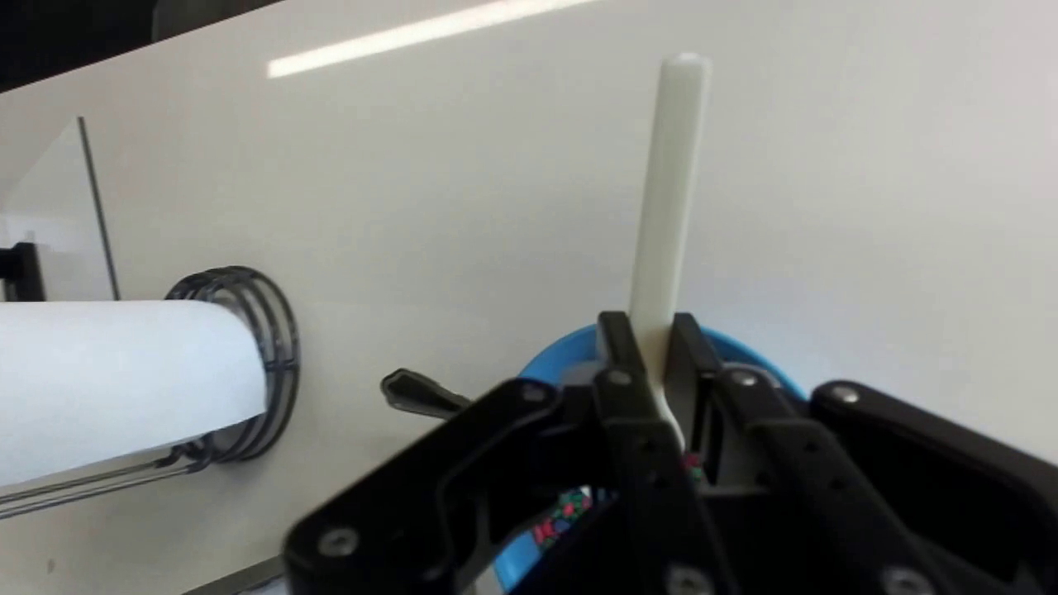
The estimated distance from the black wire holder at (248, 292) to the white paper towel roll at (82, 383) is 0.151 m.
